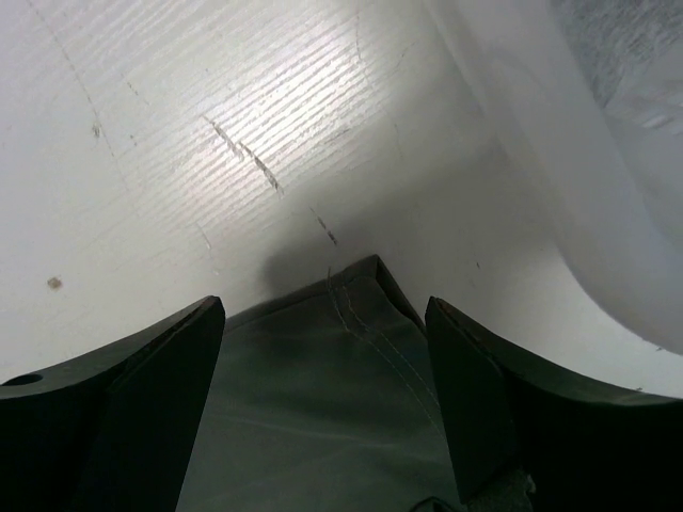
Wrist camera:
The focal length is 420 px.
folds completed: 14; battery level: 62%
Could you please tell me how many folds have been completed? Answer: 14 folds have been completed.
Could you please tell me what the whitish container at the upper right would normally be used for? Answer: Holding or storing things.
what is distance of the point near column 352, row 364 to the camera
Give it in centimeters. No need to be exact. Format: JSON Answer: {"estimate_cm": 19}
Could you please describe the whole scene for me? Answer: A dark greenish-grey piece of fabric with a stitched corner lies on a white, scuffed surface, between the two dark jaws of a gripper. At the upper right is part of a whitish, translucent container or bin with a rounded corner. Light reflects off the surface near the top, showing a fine grain and several dark scratches.
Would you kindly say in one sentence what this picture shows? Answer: A gripper's dark jaws are positioned around the corner of a dark cloth on a scratched white surface, with part of a whitish container nearby.
